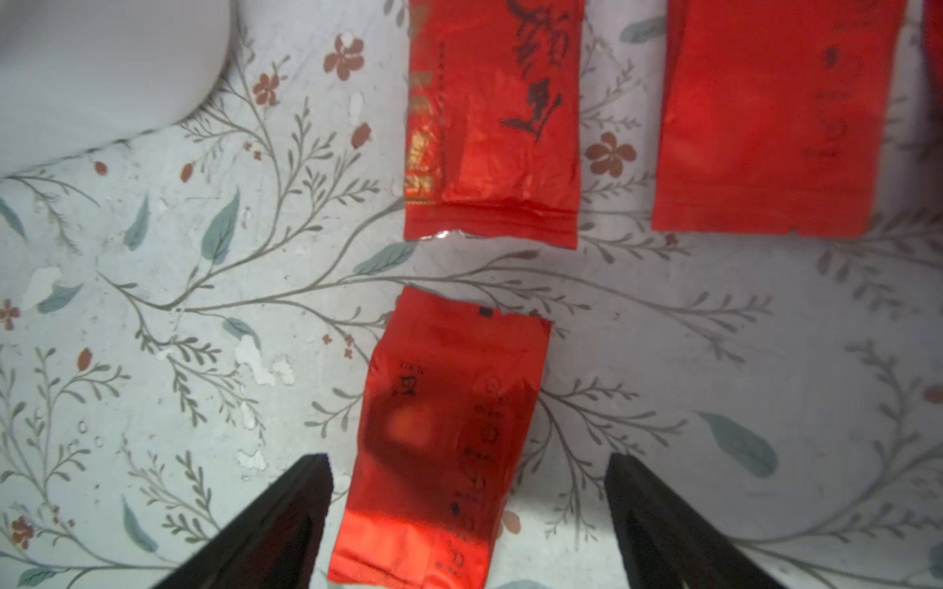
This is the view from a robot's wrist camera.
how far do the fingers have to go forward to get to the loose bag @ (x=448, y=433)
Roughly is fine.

In the gripper's forward direction, the gap from the tips to the loose bag @ (x=448, y=433) measures 0.01 meters.

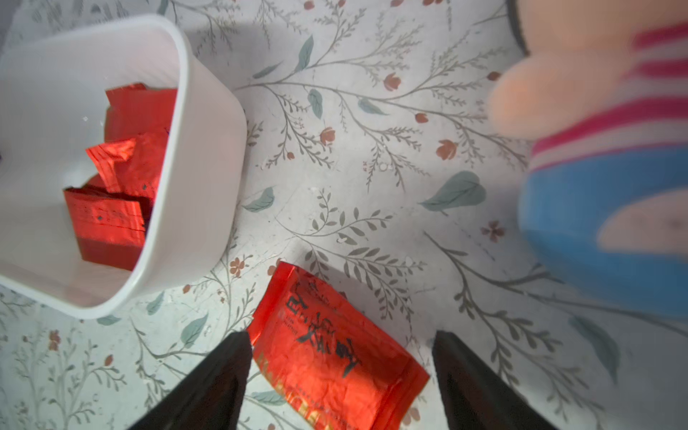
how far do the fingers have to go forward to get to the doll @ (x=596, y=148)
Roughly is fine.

In the gripper's forward direction, the gap from the tips to the doll @ (x=596, y=148) measures 0.01 meters.

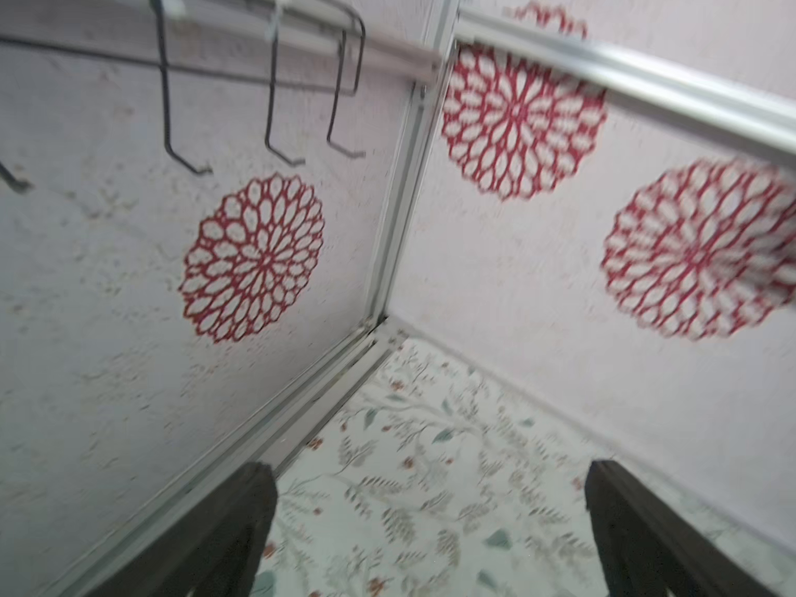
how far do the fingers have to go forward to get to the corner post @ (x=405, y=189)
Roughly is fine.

In the gripper's forward direction, the gap from the tips to the corner post @ (x=405, y=189) measures 0.44 meters.

